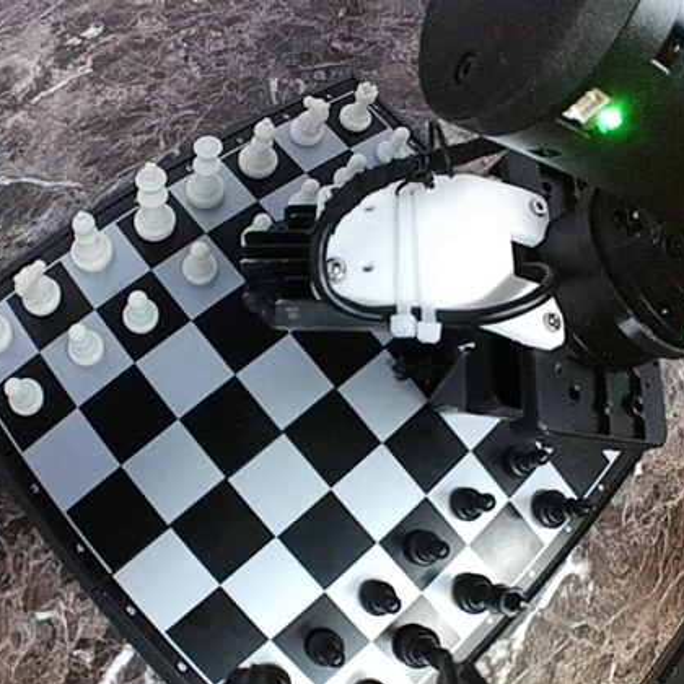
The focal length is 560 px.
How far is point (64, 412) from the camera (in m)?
0.219
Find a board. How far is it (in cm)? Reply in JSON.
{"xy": [220, 476], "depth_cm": 23.0}
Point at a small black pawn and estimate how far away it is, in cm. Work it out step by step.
Position in the image: (471, 504)
Endpoints: (450, 504), (494, 504)
Span in the image = 494 − 450 = 44 px
Real span ≈ 2.0 cm
Distance from the camera = focal length × real span / span in the image = 560 × 2.0 / 44 = 25.5 cm
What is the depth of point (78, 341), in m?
0.211
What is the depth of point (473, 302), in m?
0.148
